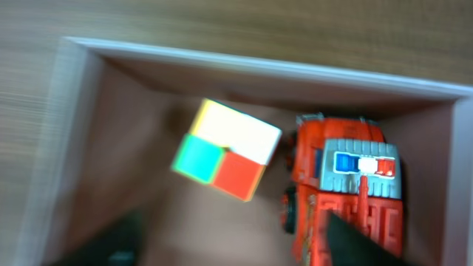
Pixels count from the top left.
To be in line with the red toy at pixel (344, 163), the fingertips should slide 5.9 centimetres to the right.
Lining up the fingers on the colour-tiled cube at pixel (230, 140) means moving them 0.2 centimetres to the left and 0.4 centimetres up.
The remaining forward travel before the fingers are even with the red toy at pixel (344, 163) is 4.0 centimetres.
